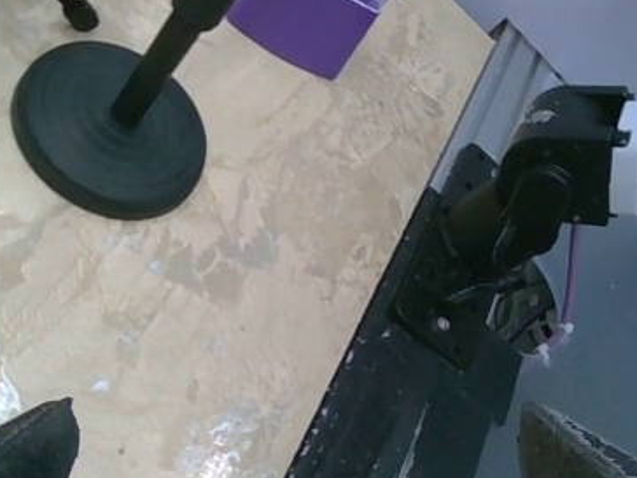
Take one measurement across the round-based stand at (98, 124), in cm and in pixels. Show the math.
True size ≈ 10.6 cm
Edges: (26, 74), (193, 190)
Size in the image = √((193 − 26)² + (190 − 74)²) = 203 px
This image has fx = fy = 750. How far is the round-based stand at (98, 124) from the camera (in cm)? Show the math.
Distance = focal length × true size / size in the image = 750 × 10.6 / 203 = 39.2 cm
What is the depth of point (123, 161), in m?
0.41
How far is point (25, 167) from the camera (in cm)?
39.0
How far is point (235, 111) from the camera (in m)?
0.49
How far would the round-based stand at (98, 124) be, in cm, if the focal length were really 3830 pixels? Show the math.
Distance = focal length × true size / size in the image = 3830 × 10.6 / 203 = 200.0 cm
